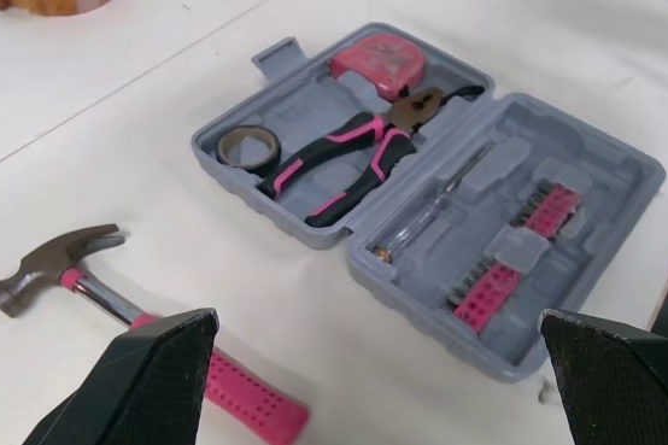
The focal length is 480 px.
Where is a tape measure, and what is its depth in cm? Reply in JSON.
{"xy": [373, 58], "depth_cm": 35.6}
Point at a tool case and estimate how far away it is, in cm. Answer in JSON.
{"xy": [607, 168], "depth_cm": 32.1}
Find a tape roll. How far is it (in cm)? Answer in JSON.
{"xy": [250, 146], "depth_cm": 31.7}
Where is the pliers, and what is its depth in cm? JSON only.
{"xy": [363, 135], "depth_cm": 31.7}
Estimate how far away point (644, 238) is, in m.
0.303
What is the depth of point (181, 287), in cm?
26.5
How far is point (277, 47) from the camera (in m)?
0.337
